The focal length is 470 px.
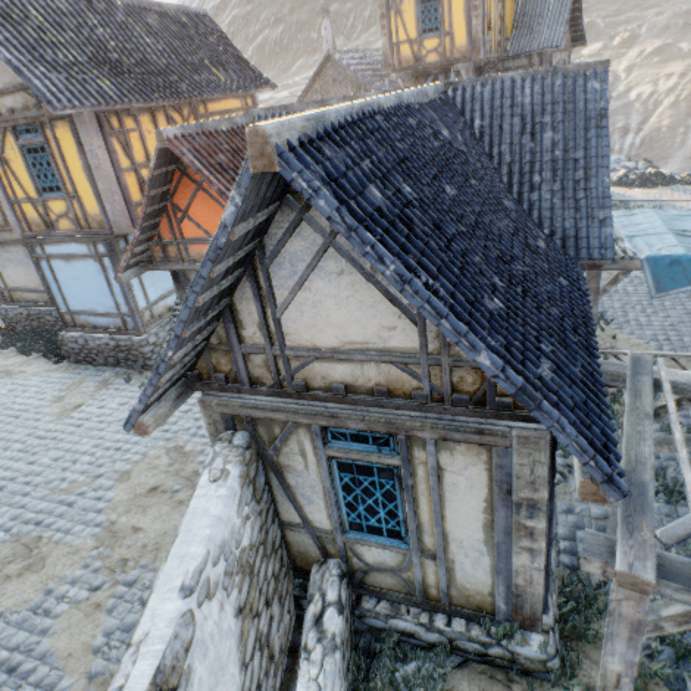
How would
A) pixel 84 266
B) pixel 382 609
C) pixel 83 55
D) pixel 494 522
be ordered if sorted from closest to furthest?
pixel 494 522, pixel 382 609, pixel 83 55, pixel 84 266

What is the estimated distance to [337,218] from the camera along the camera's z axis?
11.1 feet

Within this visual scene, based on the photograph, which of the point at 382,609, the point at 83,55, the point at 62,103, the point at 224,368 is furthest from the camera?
the point at 83,55

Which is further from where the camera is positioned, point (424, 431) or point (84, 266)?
point (84, 266)

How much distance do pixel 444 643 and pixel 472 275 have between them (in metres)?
4.59

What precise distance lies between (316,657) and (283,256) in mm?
4437

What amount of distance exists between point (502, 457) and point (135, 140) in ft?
39.6

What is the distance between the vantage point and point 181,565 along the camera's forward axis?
448 centimetres

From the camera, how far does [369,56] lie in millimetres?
31212

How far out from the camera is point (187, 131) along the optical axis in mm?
8977

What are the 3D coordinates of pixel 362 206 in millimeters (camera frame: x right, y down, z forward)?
(137, -1129, 3698)

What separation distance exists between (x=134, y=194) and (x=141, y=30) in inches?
224

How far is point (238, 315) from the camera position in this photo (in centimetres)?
530

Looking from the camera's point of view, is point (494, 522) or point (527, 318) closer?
point (527, 318)

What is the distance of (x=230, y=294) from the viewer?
514cm

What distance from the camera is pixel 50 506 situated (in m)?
9.73

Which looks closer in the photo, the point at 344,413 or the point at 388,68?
the point at 344,413

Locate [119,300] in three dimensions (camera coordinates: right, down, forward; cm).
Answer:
(-631, -131, 1328)

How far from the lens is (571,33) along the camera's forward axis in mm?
21030

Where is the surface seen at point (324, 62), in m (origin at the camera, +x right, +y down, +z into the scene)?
(-1.38, -18.32, 28.78)

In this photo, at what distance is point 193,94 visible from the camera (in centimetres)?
1322

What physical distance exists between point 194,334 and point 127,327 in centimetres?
995

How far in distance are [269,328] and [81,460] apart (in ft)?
26.0
